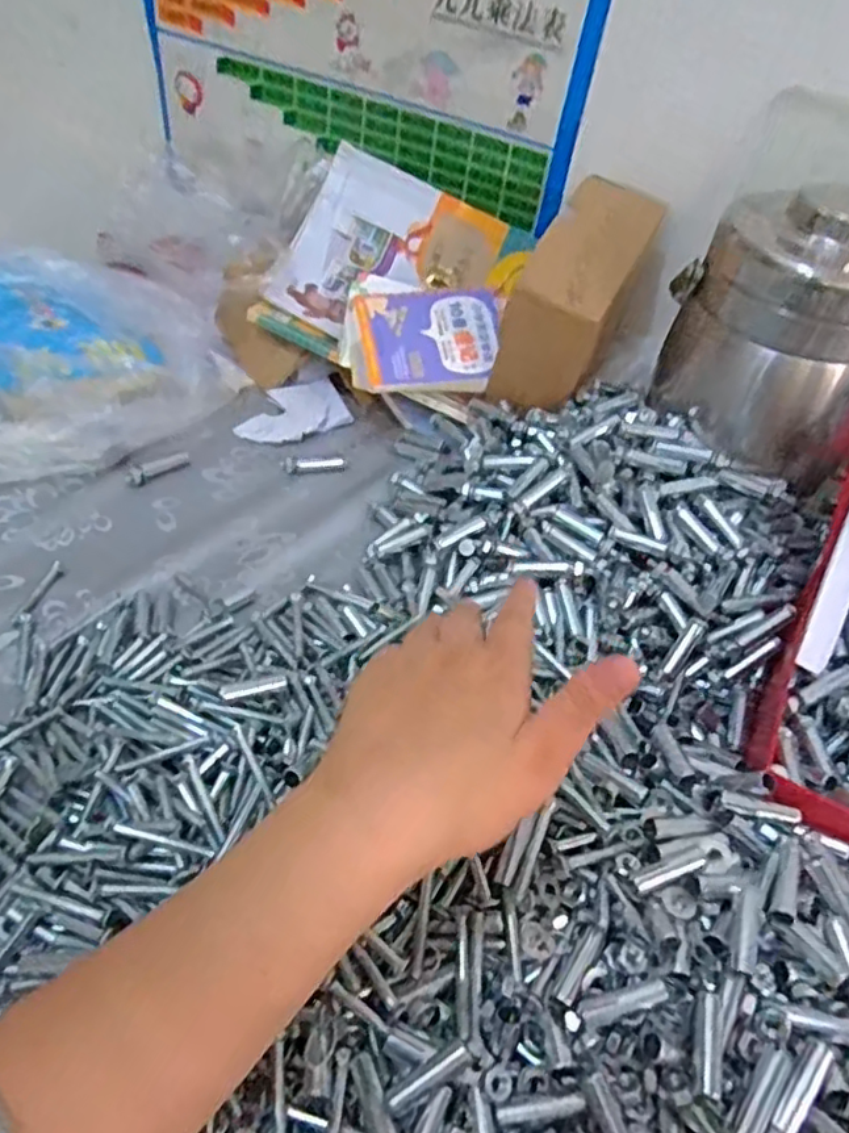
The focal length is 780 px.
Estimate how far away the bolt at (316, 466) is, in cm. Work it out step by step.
Edges: (285, 467), (347, 464)
True span ≈ 5.2 cm
Span in pixels = √((347 - 285)² + (467 - 464)²) = 62 px
Depth = focal length · true span / span in pixels = 780 · 5.2 / 62 = 65.4 cm
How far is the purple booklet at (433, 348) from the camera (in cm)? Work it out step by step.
Edges: (352, 342), (499, 342)
True span ≈ 12.7 cm
Span in pixels = 499 - 352 = 147 px
Depth = focal length · true span / span in pixels = 780 · 12.7 / 147 = 67.4 cm
